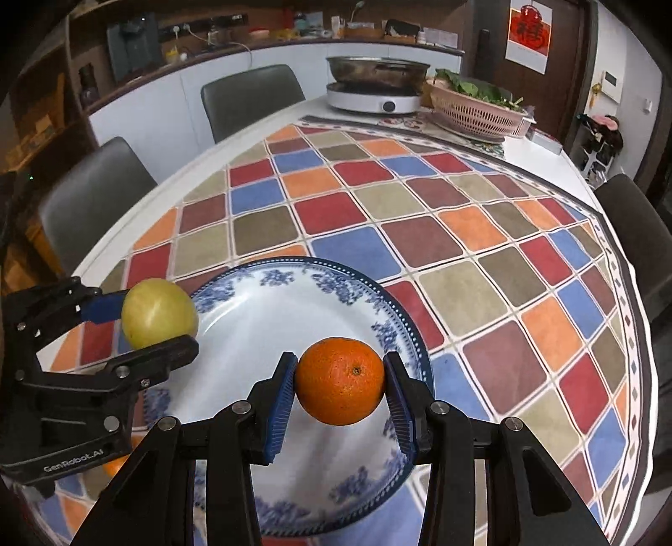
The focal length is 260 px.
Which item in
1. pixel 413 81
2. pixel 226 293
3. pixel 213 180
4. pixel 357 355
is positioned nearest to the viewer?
pixel 357 355

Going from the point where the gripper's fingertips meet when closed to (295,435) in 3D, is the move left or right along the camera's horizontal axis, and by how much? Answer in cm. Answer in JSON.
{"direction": "left", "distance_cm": 3.0}

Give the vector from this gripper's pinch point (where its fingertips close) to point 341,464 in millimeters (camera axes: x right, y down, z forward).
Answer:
(0, 74, 8)

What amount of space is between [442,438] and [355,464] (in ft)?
0.334

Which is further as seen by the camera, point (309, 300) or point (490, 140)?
point (490, 140)

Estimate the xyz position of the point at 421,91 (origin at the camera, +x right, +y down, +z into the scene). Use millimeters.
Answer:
(208, -503, 493)

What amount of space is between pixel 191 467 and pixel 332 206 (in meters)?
0.284

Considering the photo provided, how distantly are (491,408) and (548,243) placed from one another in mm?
247

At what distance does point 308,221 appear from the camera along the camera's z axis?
277 mm

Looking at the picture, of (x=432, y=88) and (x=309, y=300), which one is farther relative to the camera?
(x=432, y=88)

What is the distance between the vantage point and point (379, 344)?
0.183 meters

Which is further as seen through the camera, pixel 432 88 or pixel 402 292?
pixel 432 88

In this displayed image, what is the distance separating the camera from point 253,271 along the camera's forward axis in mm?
221

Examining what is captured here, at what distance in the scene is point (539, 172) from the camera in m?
0.395

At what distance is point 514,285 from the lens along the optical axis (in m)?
0.222

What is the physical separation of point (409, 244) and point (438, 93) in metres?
0.417

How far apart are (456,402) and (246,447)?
0.154 metres

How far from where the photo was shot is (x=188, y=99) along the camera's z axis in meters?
0.674

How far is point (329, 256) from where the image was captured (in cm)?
24.6

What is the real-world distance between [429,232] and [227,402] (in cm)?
25.1

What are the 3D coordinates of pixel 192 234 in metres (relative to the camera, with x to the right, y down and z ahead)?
(-0.181, -0.067, 0.275)

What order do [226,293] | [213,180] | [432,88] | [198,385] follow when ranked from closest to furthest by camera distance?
[198,385] < [226,293] < [213,180] < [432,88]

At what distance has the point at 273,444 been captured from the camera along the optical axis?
0.067m

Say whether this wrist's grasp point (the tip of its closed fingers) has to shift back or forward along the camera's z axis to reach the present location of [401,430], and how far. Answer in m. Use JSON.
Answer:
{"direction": "back", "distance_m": 0.051}

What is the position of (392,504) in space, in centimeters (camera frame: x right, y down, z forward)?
(3.4, 13.9, 12.2)

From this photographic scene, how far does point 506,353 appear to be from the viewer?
7.13 inches

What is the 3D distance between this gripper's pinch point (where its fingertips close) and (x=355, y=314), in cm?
7.3
